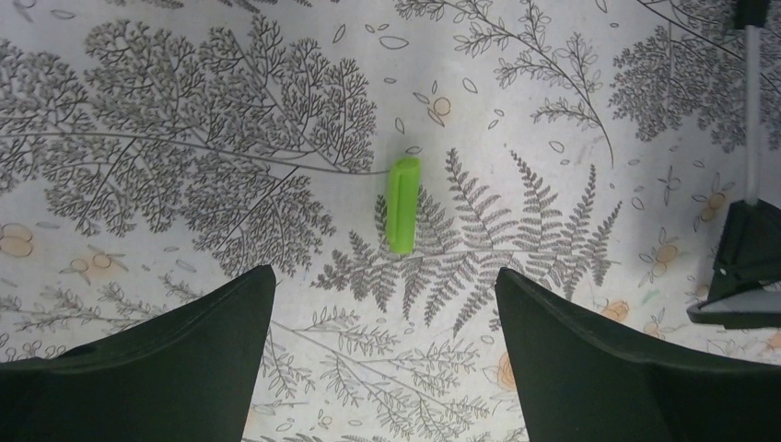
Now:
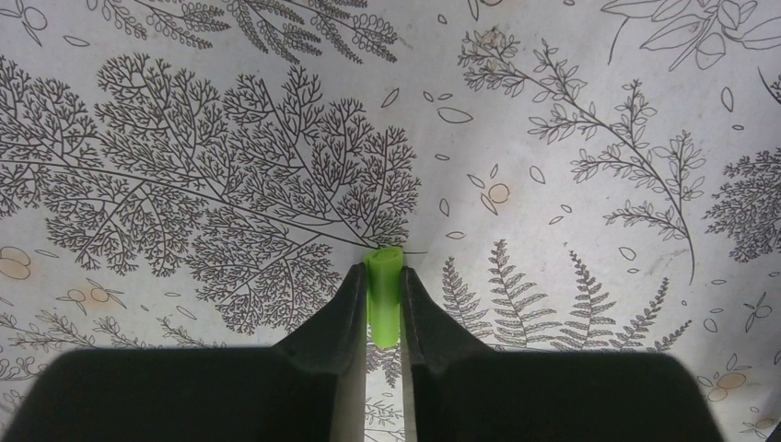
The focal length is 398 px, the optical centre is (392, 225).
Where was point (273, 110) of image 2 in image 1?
[242, 56]
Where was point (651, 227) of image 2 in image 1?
[570, 120]
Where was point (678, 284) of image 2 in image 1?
[603, 169]
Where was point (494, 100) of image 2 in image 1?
[423, 25]
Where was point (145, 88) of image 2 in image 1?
[128, 50]
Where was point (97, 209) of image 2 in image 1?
[93, 172]
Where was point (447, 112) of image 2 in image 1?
[387, 40]
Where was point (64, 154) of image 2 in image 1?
[58, 122]
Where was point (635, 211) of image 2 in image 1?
[554, 107]
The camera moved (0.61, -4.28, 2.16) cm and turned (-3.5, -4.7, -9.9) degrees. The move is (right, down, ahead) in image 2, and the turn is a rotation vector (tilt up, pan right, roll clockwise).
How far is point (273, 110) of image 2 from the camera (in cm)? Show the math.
Same point in image 1: (242, 56)
Lens distortion: small
Without the rotation = (242, 56) rotated by (3.5, 4.7, 9.9) degrees = (307, 10)
Disparity in y = 10 - 110 = -100 px
Pixels from centre = 10 - 225 = -215 px
Depth = (focal length * move down - pixels from centre * move ahead) / disparity = (398 * (-4.28) - (-215) * 2.16) / (-100) = (-1703.44 - (-464.4)) / (-100) = -1239.04 / (-100) = 12.4 cm
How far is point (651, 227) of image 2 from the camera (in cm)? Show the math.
Same point in image 1: (570, 120)
Lens distortion: small
Without the rotation = (570, 120) rotated by (3.5, 4.7, 9.9) degrees = (633, 126)
Disparity in y = 126 - 227 = -101 px
Pixels from centre = 126 - 225 = -99 px
Depth = (focal length * move down - pixels from centre * move ahead) / disparity = (398 * (-4.28) - (-99) * 2.16) / (-101) = (-1703.44 - (-213.84)) / (-101) = -1489.6 / (-101) = 14.7 cm
